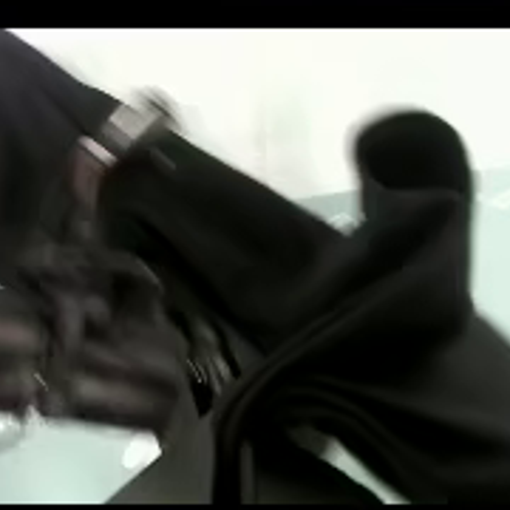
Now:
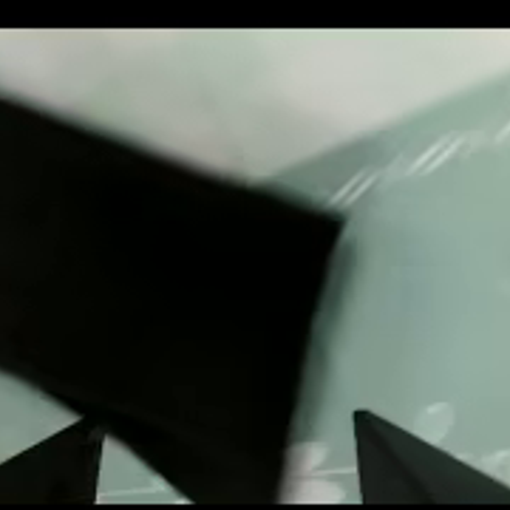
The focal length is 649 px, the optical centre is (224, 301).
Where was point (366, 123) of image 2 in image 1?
[338, 189]
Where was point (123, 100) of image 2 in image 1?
[186, 129]
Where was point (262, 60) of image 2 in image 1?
[287, 137]
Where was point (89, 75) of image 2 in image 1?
[168, 106]
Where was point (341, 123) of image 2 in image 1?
[323, 185]
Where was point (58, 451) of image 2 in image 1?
on the gripper
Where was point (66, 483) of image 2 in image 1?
on the gripper
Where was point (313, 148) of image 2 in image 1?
[302, 194]
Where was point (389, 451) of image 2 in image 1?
on the gripper
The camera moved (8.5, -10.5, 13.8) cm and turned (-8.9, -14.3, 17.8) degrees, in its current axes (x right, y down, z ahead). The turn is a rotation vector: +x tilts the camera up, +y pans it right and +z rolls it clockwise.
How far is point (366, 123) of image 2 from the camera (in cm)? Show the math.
Match in image 1: (338, 189)
Lens distortion: small
With the camera's turn undone = (338, 189) rotated by (8.9, 14.3, -17.8) degrees = (461, 9)
Shift in y = 9 - 123 = -114 px
Pixels from centre = 9 - 301 = -292 px
Depth = (focal length × move down - pixels from centre × move ahead) / shift = (649 × (-10.5) - (-292) × 13.8) / (-114) = (-6814.5 - (-4029.6)) / (-114) = -2784.9 / (-114) = 24.4 cm
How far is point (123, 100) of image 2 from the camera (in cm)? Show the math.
Match in image 1: (186, 129)
Lens distortion: small
With the camera's turn undone = (186, 129) rotated by (8.9, 14.3, -17.8) degrees = (279, 11)
Shift in x = 279 - 123 = 156 px
Pixels from centre = 279 - 224 = 55 px
Depth = (focal length × move right - pixels from centre × move ahead) / shift = (649 × 8.5 - 55 × 13.8) / 156 = (5516.5 - 759) / 156 = 4757.5 / 156 = 30.5 cm
